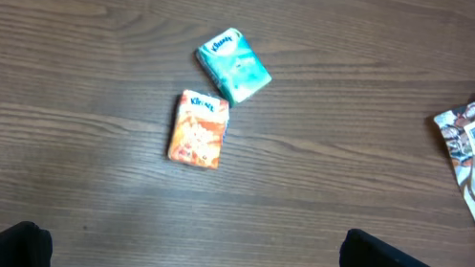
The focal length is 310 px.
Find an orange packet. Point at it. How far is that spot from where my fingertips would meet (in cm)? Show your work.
Where the fingertips would meet: at (190, 242), depth ≈ 9.5 cm
Orange packet: at (202, 121), depth ≈ 31.9 cm
Ahead = object depth - fingertip depth = 31.9 - 9.5 = 22.4 cm
Right of the fingertips ≈ 1.0 cm
Down from the fingertips ≈ -4.5 cm
Distance = sqrt(ahead^2 + right^2 + down^2) = sqrt(22.4^2 + 1.0^2 + (-4.5)^2) = 22.9 cm
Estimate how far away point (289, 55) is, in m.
0.387
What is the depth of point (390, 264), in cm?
7.3
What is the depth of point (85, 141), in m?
0.321
